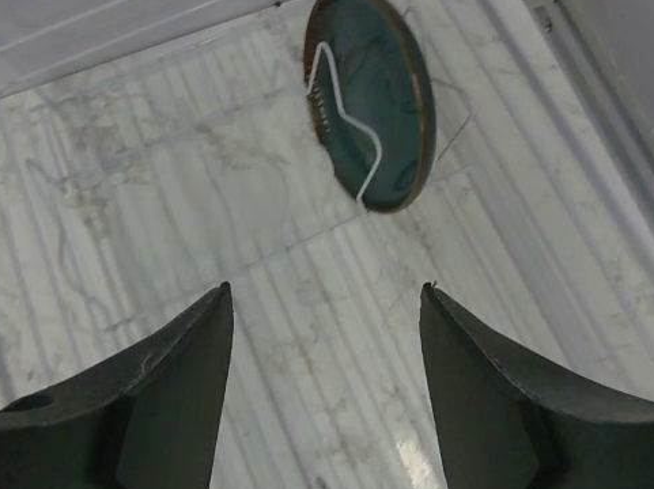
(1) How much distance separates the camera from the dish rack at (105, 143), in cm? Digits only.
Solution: 39.4
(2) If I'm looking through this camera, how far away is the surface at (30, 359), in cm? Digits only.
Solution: 36.0
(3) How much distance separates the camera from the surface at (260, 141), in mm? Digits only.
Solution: 393
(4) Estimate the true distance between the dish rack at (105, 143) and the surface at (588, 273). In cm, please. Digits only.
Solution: 36.1
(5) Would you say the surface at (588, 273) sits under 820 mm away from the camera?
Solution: yes
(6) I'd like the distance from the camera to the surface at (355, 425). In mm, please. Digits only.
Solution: 347
